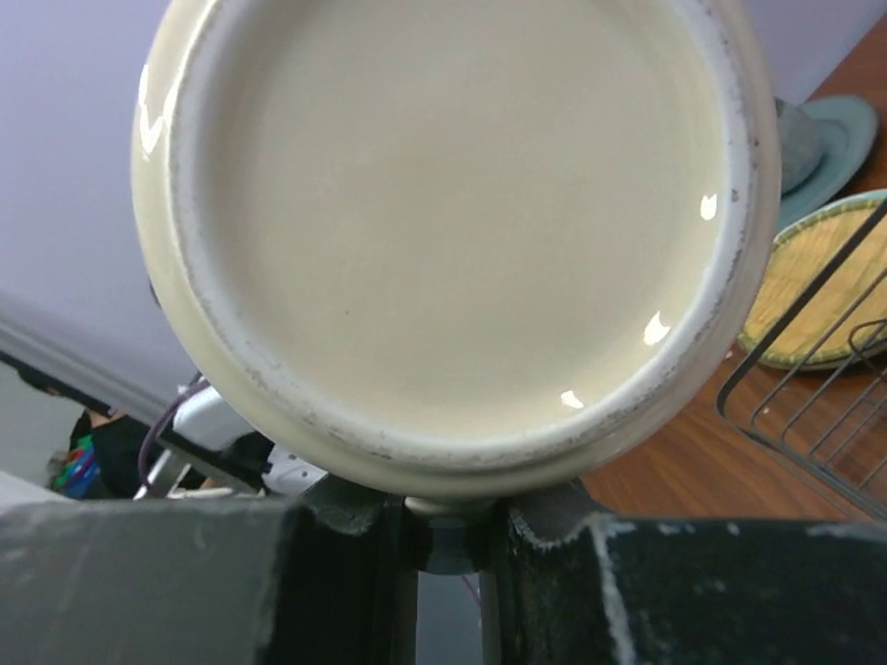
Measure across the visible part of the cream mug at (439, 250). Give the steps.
Actual size: about 9.0 cm
Edges: (143, 250), (768, 250)
Apparent size = 768 - 143 = 625 px
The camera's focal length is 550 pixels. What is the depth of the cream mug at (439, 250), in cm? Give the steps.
Depth = focal length * actual size / apparent size = 550 * 9.0 / 625 = 7.9 cm
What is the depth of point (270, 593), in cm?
3.1
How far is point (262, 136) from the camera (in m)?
0.076
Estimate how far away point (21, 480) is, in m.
2.483
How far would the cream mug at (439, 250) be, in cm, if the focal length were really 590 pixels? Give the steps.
Depth = focal length * actual size / apparent size = 590 * 9.0 / 625 = 8.5 cm
